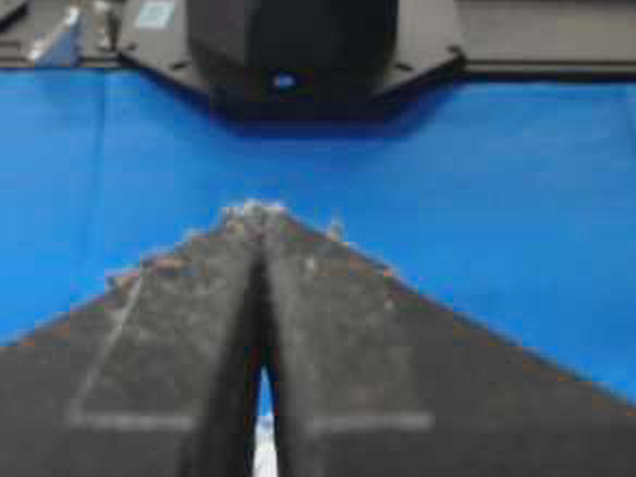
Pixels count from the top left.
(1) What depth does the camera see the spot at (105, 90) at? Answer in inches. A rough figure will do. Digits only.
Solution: 33
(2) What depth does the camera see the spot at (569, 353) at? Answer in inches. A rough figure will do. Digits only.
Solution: 25
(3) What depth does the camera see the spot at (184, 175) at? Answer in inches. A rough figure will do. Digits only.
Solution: 30
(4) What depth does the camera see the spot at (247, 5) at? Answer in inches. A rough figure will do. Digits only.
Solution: 33
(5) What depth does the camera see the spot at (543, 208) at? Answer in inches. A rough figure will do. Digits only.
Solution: 29
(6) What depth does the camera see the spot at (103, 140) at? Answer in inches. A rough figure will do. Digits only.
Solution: 31
